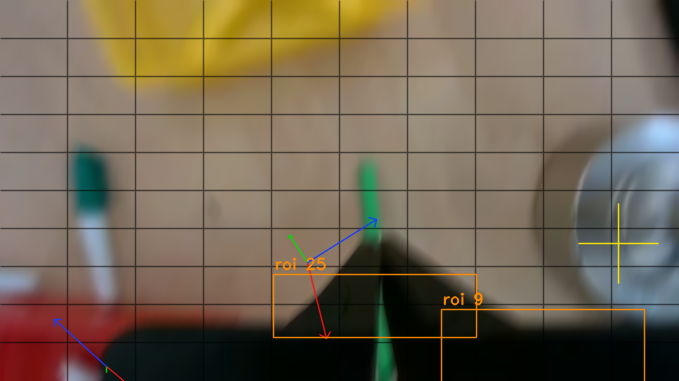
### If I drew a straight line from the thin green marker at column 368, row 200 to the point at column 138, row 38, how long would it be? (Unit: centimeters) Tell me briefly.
About 15 centimeters.

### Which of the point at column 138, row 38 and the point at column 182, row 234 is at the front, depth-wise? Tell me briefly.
The point at column 138, row 38 is closest.

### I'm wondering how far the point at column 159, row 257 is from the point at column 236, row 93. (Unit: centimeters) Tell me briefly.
Approximately 10 centimeters.

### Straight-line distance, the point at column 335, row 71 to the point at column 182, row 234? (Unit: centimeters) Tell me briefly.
Around 13 centimeters.

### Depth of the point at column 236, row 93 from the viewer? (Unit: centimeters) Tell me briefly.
Somewhere near 21 centimeters.

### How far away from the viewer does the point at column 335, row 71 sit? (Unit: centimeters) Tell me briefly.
It's about 21 centimeters away.

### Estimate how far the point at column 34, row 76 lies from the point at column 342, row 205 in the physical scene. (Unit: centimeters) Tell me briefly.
It's about 19 centimeters.

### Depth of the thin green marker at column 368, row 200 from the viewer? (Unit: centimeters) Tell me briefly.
Its depth is about 21 centimeters.

